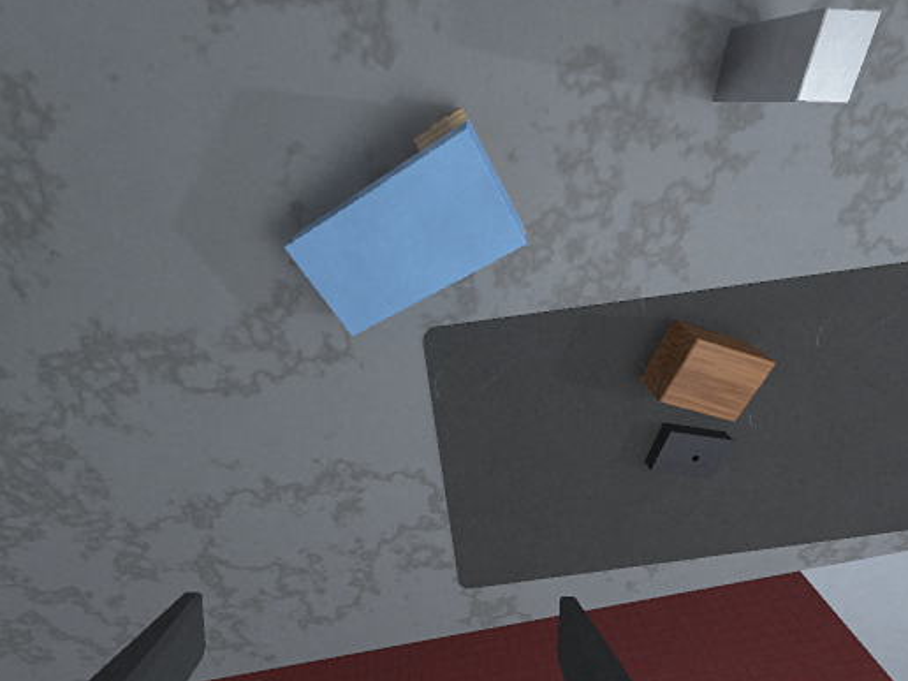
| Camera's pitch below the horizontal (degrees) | 65 |
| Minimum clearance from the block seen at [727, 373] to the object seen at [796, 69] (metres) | 0.158 |
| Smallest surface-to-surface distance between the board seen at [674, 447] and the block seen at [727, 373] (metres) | 0.032 |
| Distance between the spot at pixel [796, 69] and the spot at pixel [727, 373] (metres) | 0.212 |
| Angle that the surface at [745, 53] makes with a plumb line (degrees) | 0 |
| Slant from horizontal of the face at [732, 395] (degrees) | 0 |
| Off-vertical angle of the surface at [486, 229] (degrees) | 79 |
